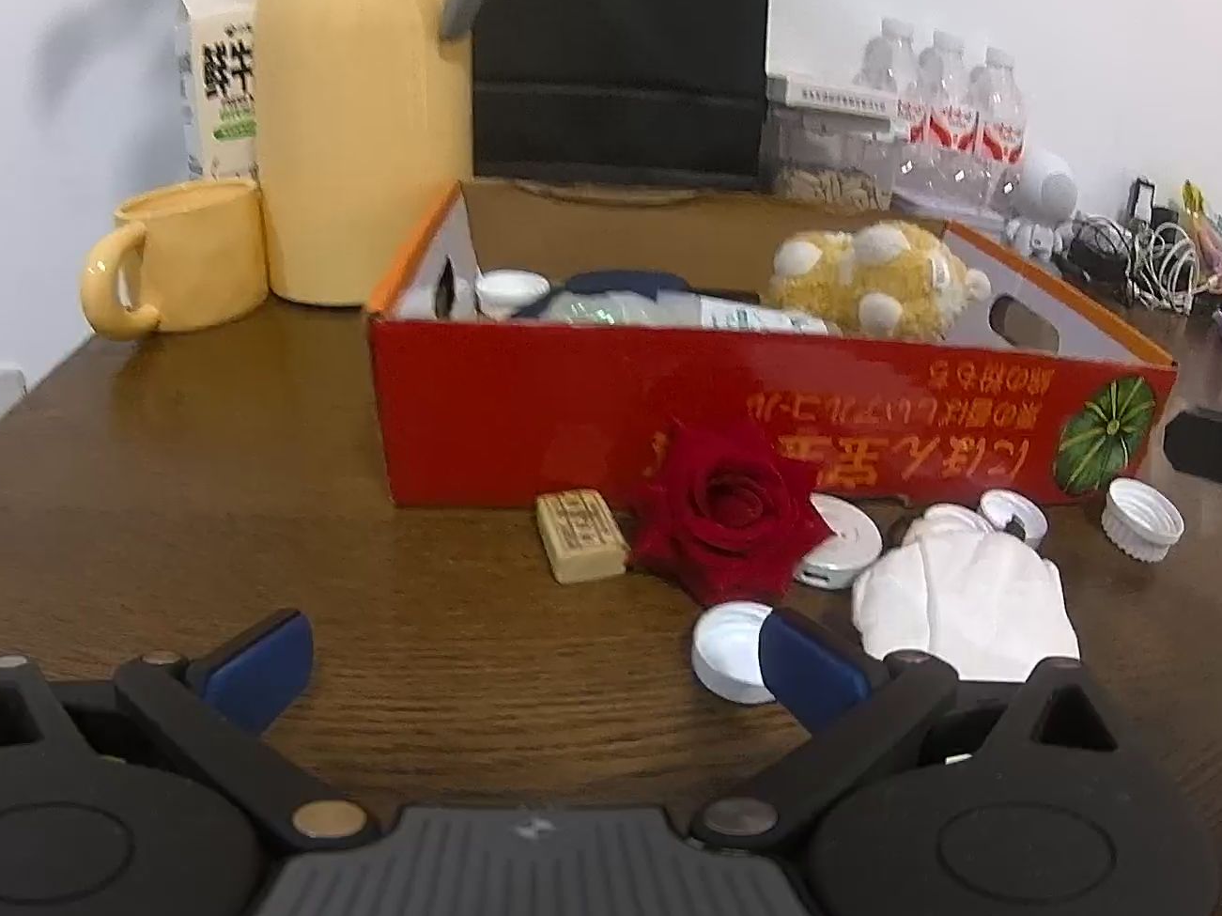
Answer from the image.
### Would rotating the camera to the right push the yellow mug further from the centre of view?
yes

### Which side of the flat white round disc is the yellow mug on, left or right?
left

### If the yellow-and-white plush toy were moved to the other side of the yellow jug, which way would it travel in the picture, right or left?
left

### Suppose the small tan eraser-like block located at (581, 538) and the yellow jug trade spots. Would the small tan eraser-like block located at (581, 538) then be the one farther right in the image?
no

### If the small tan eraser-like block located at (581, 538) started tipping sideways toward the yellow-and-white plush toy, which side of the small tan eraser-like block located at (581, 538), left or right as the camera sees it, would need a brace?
right

